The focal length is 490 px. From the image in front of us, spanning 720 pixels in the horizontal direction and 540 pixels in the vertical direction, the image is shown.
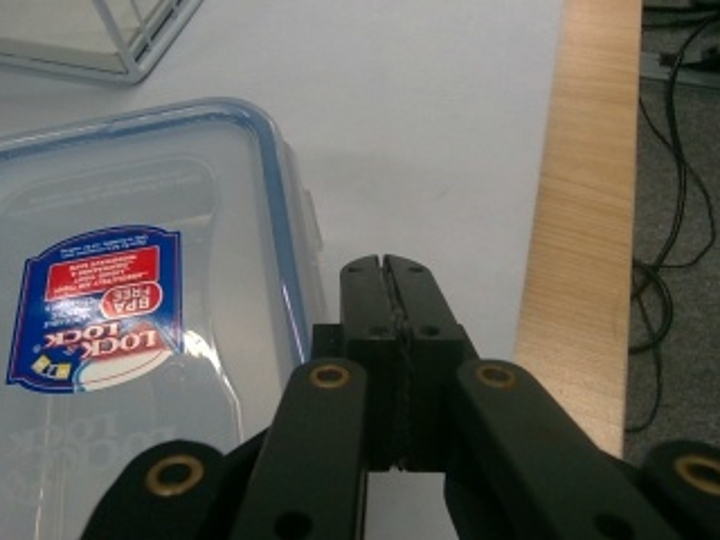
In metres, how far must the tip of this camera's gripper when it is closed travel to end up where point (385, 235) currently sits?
0.063

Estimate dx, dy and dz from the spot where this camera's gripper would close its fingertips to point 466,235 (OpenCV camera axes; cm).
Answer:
(3.3, -1.9, 6.0)

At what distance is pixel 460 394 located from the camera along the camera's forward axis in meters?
0.070

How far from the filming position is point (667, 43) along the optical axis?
1162mm

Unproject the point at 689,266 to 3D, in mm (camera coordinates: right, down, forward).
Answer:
(593, -6, 902)

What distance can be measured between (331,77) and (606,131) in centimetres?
11.6

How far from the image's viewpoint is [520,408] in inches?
2.56

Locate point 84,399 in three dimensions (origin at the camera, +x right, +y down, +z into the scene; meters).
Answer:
(-0.077, 0.036, 0.132)

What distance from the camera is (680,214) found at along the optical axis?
955mm

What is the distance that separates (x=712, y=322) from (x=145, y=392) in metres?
0.975

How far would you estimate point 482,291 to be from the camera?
162mm

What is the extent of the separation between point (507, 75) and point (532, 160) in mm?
47

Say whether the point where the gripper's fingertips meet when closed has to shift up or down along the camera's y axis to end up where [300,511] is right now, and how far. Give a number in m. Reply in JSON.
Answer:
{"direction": "down", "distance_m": 0.018}

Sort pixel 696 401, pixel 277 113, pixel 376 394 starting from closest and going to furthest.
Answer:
1. pixel 376 394
2. pixel 277 113
3. pixel 696 401

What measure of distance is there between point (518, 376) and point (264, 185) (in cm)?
12.4

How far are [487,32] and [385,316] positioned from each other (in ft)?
0.611

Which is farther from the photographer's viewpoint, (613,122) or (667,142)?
(667,142)

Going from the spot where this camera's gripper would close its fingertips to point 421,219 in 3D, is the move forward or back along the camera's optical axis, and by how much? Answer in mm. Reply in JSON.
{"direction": "forward", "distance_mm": 63}

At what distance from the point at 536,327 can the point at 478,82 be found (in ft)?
0.356

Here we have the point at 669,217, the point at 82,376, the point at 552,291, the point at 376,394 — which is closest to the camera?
the point at 376,394

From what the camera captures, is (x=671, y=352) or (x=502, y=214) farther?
(x=671, y=352)

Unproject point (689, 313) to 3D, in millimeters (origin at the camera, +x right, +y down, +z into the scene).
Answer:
(565, 75, 859)

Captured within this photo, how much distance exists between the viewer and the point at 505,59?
0.704 feet

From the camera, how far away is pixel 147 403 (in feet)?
0.427

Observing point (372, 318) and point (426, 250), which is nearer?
point (372, 318)

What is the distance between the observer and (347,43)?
0.221m

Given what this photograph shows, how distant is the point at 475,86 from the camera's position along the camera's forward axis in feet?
0.680
